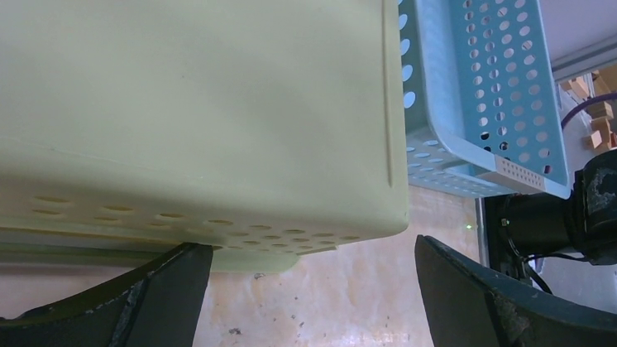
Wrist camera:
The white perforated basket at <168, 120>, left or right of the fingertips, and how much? left: 36 millimeters
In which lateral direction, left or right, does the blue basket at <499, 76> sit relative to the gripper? right
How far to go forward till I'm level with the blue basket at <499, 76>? 229 millimeters
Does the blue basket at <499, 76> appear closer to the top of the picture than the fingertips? yes
